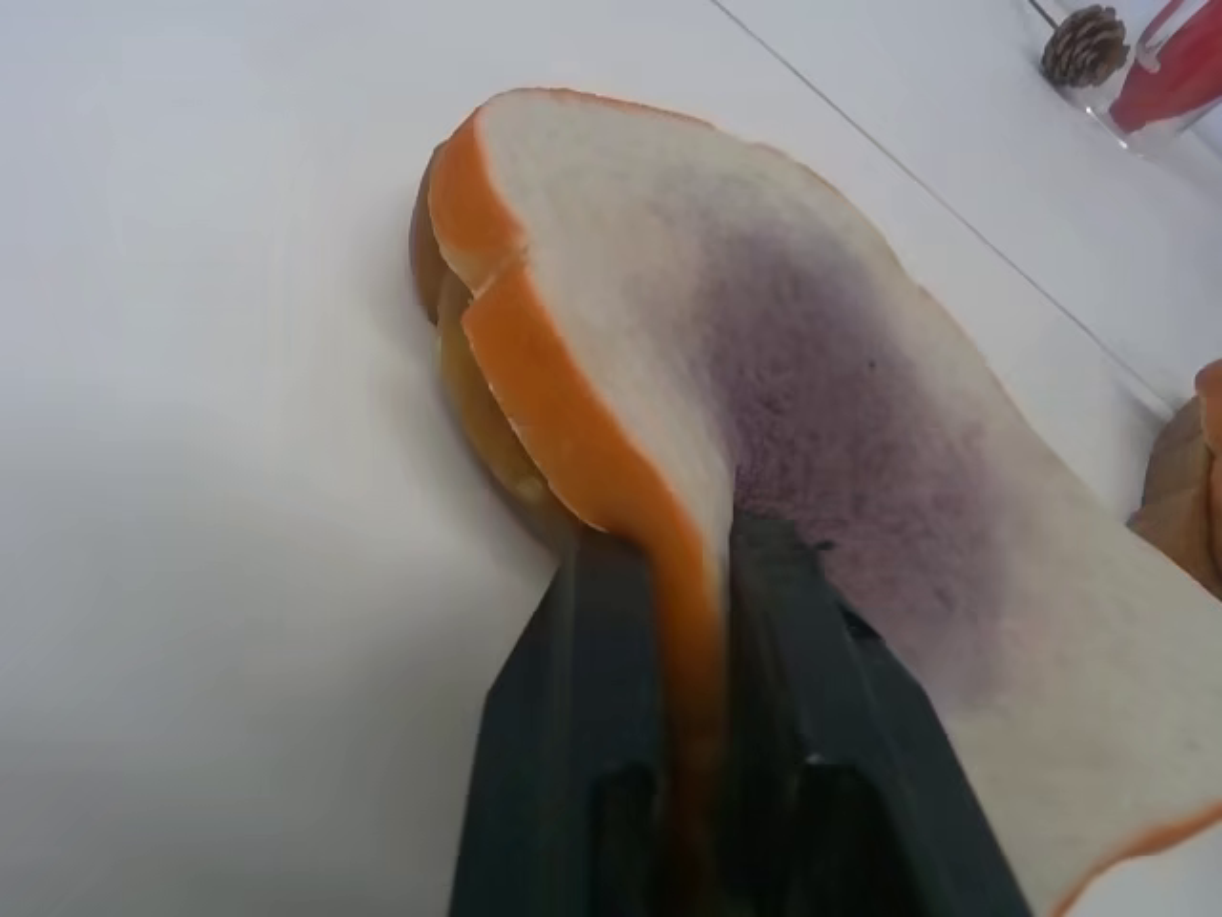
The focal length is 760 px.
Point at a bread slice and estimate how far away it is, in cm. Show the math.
Position in the image: (701, 342)
Edge pixels: (440, 150), (1097, 869)
Apparent size = √((1097 - 440)² + (869 - 150)²) = 974 px
True size ≈ 12.6 cm
Depth = focal length · true size / apparent size = 760 · 12.6 / 974 = 9.8 cm
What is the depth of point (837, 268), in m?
0.133
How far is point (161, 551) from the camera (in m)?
0.094
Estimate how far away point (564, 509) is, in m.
0.094
